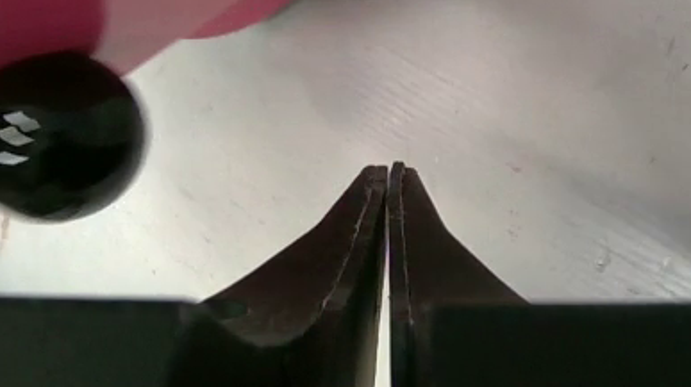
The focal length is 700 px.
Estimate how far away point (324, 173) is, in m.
0.276
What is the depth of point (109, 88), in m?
0.124
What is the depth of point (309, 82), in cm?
28.0
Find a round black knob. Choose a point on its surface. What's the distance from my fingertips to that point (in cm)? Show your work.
Where the fingertips would meet: pixel (388, 184), depth ≈ 14.9 cm
Round black knob: pixel (52, 136), depth ≈ 11.6 cm
Forward = object depth - fingertip depth = 11.6 - 14.9 = -3.3 cm
Right of the fingertips ≈ -5.5 cm
Down from the fingertips ≈ -1.2 cm
Straight-line distance = √(forward² + right² + down²) = √((-3.3)² + (-5.5)² + (-1.2)²) = 6.5 cm
